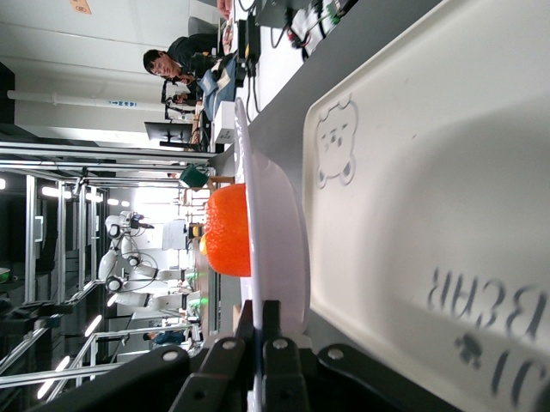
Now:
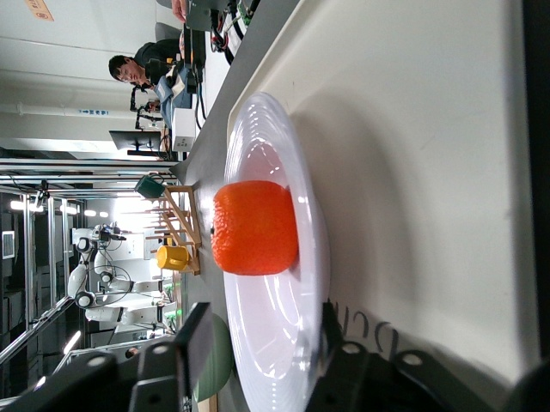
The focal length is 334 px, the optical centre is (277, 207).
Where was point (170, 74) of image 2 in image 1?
[216, 68]
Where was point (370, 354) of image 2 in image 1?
on the gripper
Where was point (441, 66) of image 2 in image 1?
out of view
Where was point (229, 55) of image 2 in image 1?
[305, 52]
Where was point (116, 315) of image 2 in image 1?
[143, 300]
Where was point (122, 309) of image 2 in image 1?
[149, 295]
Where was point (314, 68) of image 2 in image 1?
[440, 67]
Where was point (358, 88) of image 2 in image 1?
[504, 86]
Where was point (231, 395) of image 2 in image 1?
hidden
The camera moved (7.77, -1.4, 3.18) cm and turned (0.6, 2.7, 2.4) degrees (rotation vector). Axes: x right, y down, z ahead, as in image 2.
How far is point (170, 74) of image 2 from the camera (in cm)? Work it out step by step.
Match in image 1: (216, 68)
Lens distortion: small
Corrected for the turn = (216, 68) rotated by (-0.6, -2.7, -2.4) degrees = (194, 74)
Shift in x = 194 - 170 = 24 px
Pixels from centre = 194 - 277 = -83 px
Depth = (focal length × move right - pixels from centre × move ahead) / shift = (334 × 7.77 - (-83) × 3.18) / 24 = (2595.18 - (-263.94)) / 24 = 2859.12 / 24 = 119.1 cm
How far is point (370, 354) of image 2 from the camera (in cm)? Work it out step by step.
Match in image 1: it moves with the camera, so can't triangulate
Depth by eye ≈ 11.2 cm
